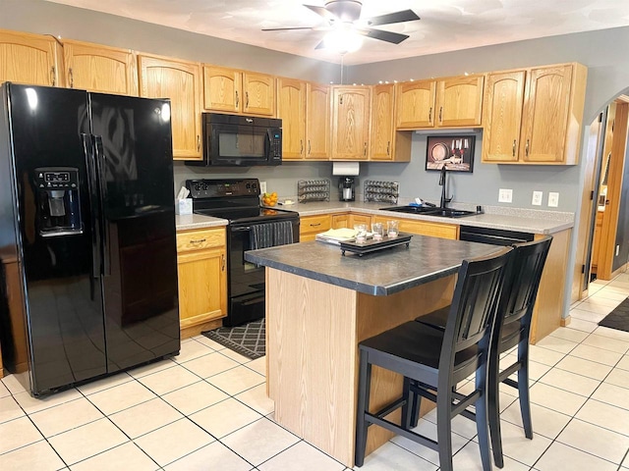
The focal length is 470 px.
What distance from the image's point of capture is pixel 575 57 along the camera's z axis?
3791 mm

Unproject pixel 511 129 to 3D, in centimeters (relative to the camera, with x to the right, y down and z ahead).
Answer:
(162, -88, 384)

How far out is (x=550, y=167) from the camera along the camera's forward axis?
395 centimetres

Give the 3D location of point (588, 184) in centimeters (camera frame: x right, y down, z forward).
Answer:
(236, -44, 403)

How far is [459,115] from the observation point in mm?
4160

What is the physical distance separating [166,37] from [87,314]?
2.36 meters

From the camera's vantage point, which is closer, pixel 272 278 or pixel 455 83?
pixel 272 278

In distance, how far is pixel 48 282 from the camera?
2617 mm

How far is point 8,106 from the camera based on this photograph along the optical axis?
2389 mm

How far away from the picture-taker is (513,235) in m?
3.54

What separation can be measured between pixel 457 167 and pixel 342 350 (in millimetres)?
3040

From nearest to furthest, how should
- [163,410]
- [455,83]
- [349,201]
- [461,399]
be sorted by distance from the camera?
[461,399], [163,410], [455,83], [349,201]

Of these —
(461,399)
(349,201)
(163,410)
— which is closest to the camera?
(461,399)

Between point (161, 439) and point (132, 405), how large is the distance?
412 mm

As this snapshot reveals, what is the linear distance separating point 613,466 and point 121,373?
9.14 ft

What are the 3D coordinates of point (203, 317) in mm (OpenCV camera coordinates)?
(-856, 635, 3617)

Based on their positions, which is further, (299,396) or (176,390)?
(176,390)

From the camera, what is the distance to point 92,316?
9.16 ft

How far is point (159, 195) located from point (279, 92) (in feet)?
6.07

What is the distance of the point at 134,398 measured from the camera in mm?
2715

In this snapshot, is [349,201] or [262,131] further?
[349,201]

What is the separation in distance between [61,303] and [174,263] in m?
0.71

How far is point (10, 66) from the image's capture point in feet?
9.32
